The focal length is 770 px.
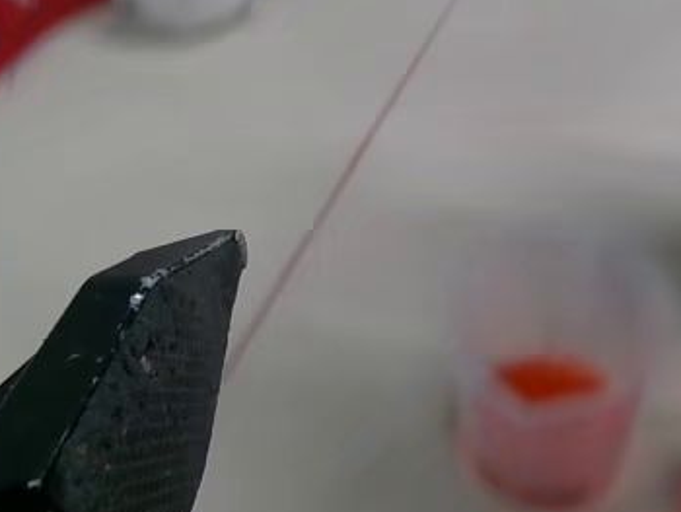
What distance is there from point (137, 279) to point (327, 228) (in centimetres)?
30.5

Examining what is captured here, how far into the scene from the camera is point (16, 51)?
1.691 ft

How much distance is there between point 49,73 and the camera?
506 mm

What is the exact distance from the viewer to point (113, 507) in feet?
0.223

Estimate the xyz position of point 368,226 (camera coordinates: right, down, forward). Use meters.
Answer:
(0.014, -0.014, 0.380)

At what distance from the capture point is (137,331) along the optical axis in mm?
73

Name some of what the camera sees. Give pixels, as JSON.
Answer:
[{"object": "small plain cup", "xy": [553, 384]}]

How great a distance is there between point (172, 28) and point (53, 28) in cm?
9.2

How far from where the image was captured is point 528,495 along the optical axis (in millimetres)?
276

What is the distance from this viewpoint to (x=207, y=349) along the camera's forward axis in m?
0.091

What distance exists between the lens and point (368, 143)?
424mm

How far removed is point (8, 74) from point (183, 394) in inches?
19.23

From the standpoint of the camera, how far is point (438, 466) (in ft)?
0.967

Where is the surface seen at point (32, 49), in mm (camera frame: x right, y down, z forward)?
(-203, -137, 527)
